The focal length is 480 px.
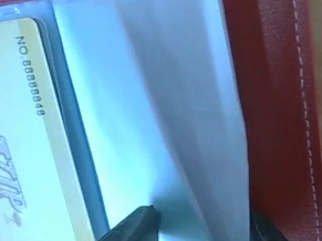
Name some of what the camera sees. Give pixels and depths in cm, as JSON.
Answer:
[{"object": "raised plastic sleeve", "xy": [181, 121], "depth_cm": 13.0}]

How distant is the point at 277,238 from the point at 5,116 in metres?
0.095

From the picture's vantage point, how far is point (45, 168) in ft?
0.522

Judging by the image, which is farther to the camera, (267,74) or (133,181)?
(133,181)

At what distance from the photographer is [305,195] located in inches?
5.25

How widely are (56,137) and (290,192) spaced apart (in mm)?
74

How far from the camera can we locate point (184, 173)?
13.4 centimetres

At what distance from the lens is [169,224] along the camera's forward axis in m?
0.144

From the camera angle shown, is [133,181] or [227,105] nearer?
[227,105]

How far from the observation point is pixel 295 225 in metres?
0.137

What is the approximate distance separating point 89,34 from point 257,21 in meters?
0.047

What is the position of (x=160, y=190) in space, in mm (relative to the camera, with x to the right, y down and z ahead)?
(0, 21, 141)

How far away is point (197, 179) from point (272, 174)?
0.070ft

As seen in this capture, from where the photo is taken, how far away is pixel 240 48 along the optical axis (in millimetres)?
124

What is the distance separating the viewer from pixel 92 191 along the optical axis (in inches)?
6.23

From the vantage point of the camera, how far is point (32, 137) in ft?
0.516

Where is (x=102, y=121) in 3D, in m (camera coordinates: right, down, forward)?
(-0.017, 0.000, 0.146)
